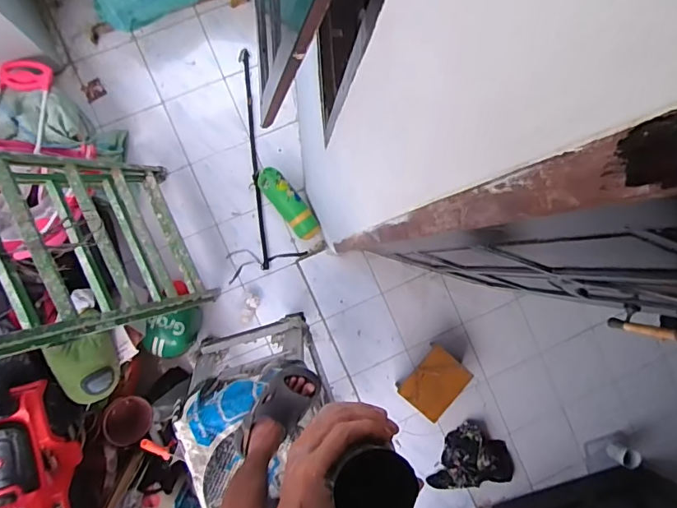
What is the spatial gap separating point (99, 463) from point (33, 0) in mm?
1914

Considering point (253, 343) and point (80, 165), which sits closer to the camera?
point (80, 165)

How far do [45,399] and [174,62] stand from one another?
1.513m

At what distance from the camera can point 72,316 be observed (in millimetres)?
1061

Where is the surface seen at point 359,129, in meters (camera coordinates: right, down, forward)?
(0.042, -0.249, 0.953)

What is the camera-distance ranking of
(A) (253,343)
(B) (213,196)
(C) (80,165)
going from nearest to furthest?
1. (C) (80,165)
2. (A) (253,343)
3. (B) (213,196)

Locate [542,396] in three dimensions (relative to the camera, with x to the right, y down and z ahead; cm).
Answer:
(98.2, 69.0, 224.3)

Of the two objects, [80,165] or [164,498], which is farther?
[164,498]

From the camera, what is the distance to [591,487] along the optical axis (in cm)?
204.2

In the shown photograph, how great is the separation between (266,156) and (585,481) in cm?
205.2

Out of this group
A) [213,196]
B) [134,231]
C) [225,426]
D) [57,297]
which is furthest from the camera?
[213,196]

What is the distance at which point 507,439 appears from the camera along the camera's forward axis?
218.8 centimetres

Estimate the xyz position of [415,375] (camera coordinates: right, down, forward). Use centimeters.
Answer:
(34.0, 54.2, 206.0)

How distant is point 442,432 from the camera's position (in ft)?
6.916

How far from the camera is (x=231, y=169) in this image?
2148mm

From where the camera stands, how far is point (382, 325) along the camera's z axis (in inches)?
85.11

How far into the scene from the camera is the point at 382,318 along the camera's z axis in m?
2.169

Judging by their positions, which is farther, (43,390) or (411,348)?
(411,348)

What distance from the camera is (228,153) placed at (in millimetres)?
2152

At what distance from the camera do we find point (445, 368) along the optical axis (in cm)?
203.0

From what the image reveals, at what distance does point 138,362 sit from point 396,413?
1.133m

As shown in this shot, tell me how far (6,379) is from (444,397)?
65.31 inches

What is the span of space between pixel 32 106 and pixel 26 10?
533mm
